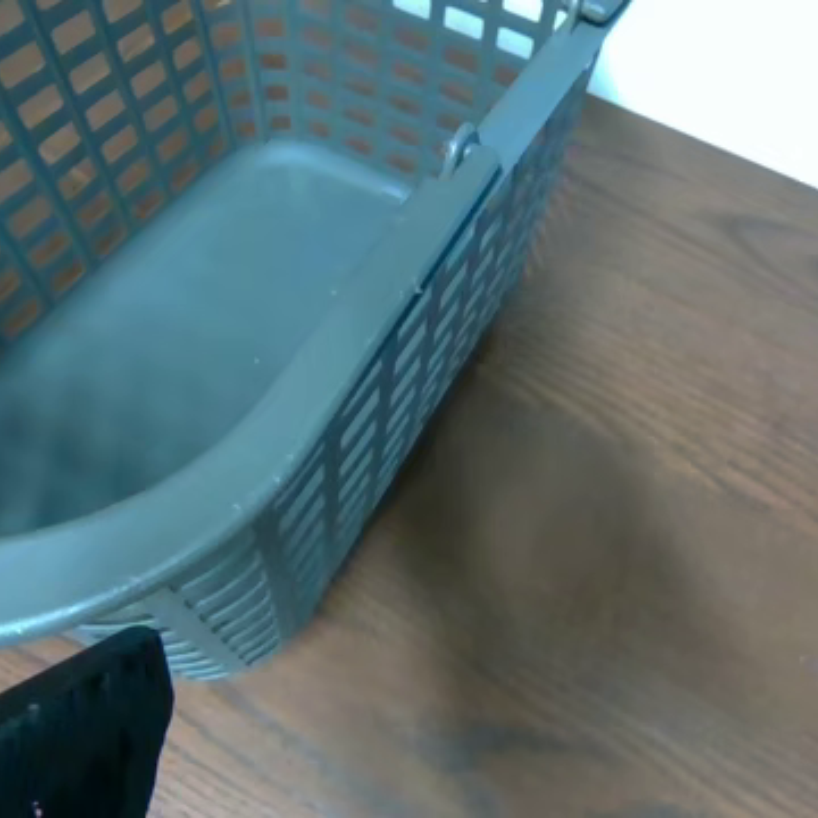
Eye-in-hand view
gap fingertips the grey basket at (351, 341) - 9.5 cm
